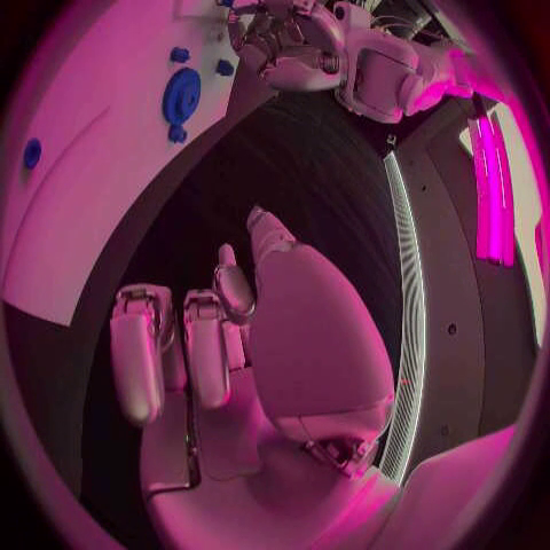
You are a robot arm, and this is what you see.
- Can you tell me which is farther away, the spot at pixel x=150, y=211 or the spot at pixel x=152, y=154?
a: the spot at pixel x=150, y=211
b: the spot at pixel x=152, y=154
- a
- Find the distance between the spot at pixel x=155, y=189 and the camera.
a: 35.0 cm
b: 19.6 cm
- b
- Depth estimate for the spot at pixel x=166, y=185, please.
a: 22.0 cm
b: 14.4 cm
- a
